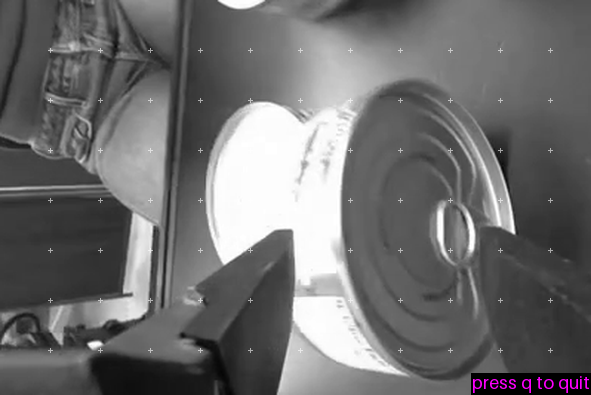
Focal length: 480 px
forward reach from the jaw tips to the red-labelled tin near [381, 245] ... 1.1 centimeters
